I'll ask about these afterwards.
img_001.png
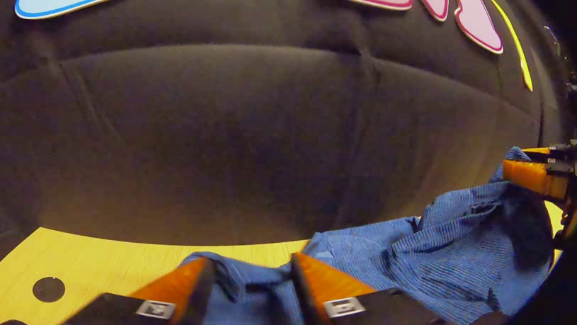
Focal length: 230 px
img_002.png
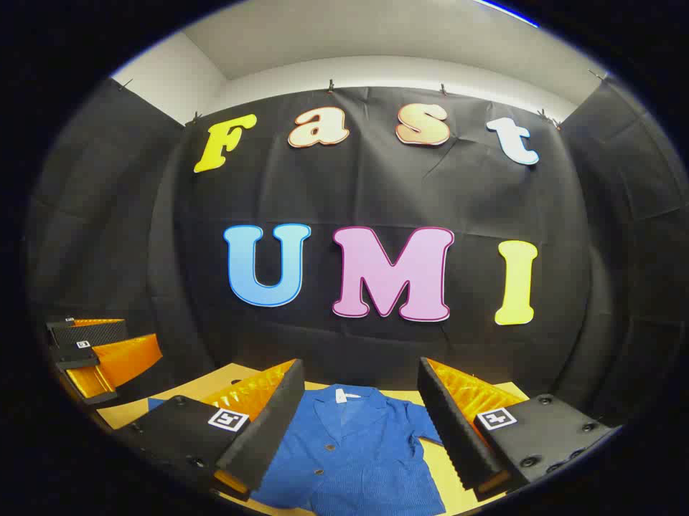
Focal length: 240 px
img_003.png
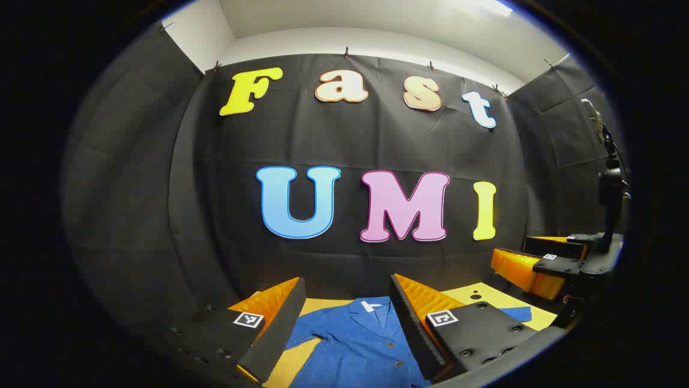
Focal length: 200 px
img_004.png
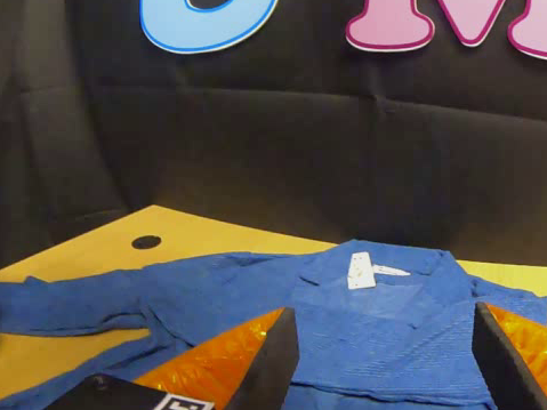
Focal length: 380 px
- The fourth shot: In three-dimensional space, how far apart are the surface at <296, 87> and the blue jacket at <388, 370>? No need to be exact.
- My estimate is 424mm.
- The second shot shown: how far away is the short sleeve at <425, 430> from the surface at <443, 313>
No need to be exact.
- roughly 407mm
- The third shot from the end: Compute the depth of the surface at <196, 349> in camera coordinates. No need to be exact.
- 736mm from the camera.
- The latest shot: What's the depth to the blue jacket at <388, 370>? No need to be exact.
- It's roughly 278mm from the lens.
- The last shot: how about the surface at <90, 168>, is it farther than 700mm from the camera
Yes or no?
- yes
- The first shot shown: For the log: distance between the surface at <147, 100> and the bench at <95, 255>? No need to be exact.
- 257mm or so.
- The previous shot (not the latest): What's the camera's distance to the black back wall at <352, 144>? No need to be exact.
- The camera is 794mm from the black back wall at <352, 144>.
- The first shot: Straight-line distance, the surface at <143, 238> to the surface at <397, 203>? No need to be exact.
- Approximately 349mm.
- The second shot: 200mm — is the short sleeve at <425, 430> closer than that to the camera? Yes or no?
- no
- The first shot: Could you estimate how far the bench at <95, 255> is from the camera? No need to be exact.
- It's about 202mm away.
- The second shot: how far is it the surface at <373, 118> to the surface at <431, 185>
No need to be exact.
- About 403mm, straight-line.
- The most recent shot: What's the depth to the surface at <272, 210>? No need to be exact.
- The camera is 645mm from the surface at <272, 210>.
